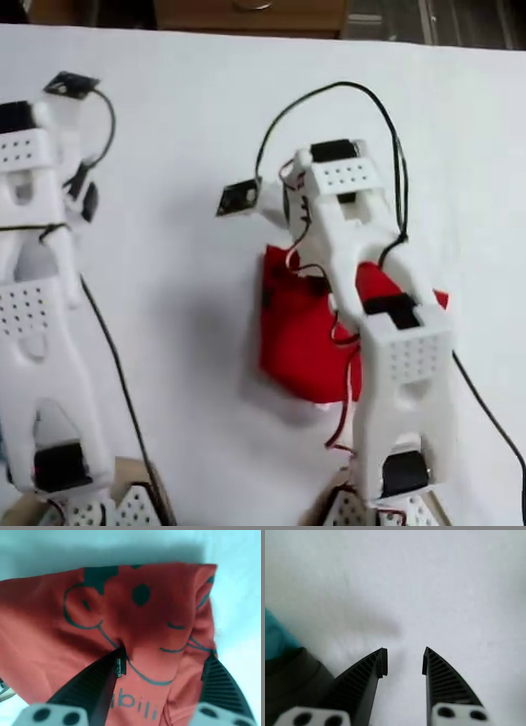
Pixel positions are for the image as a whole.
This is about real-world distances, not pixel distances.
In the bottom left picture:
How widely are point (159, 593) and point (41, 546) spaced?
84 millimetres

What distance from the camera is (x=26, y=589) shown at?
0.407 feet

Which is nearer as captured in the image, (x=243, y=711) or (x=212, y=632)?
(x=243, y=711)

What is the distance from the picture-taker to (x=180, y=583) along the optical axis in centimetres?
10.5

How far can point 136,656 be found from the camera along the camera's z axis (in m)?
0.12

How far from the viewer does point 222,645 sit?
13.1 cm

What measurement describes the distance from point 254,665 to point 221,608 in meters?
0.05

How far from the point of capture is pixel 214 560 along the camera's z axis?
0.350 ft

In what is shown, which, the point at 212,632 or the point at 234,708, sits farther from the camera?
the point at 212,632

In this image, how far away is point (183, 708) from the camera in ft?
0.46

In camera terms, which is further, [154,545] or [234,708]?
[154,545]

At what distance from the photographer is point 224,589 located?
0.11 m

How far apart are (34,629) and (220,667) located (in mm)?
122

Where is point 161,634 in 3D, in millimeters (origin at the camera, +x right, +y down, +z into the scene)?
(21, 6, 115)

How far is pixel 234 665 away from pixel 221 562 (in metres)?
0.07

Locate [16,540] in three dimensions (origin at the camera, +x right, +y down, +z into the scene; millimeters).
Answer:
(-75, -57, 125)

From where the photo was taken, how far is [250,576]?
0.11m
